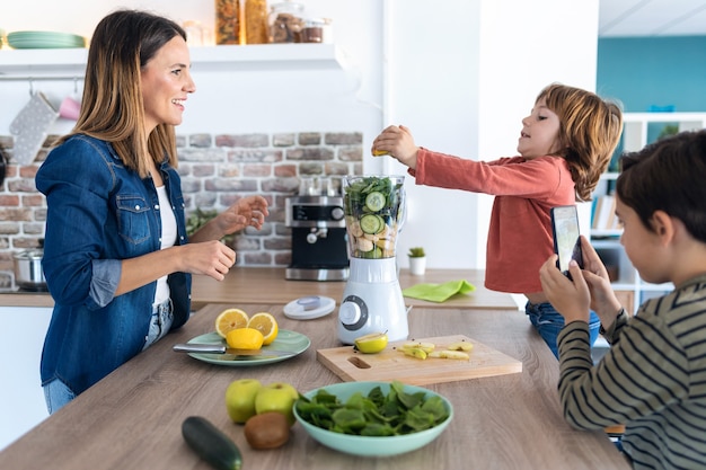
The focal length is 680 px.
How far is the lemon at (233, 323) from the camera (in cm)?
167.7
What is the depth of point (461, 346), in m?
1.529
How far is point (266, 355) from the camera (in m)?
1.572
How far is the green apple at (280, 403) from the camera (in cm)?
110.4
